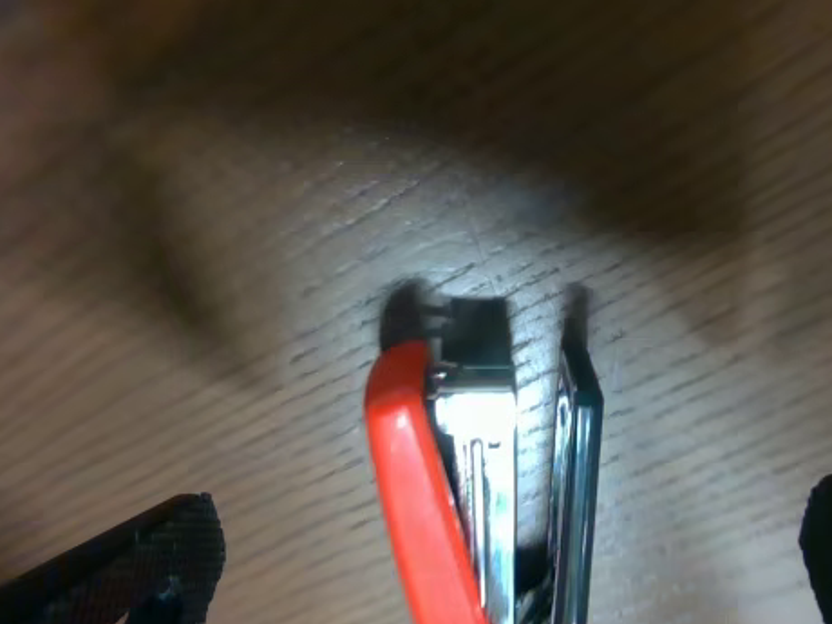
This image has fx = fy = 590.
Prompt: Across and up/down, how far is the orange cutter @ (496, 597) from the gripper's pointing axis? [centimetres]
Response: 0.1cm to the left and 3.1cm down

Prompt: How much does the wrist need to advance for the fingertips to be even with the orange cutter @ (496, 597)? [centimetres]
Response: Roughly 1.5cm

